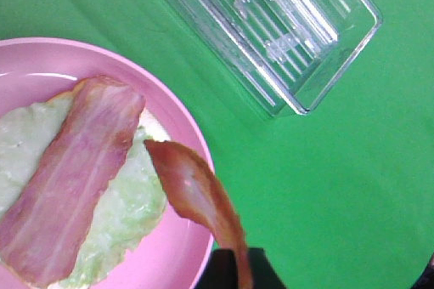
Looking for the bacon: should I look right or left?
Left.

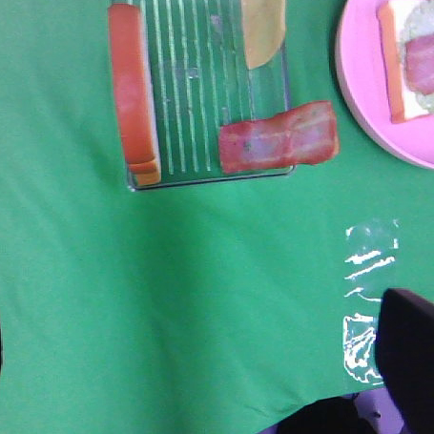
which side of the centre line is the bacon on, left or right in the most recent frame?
Right.

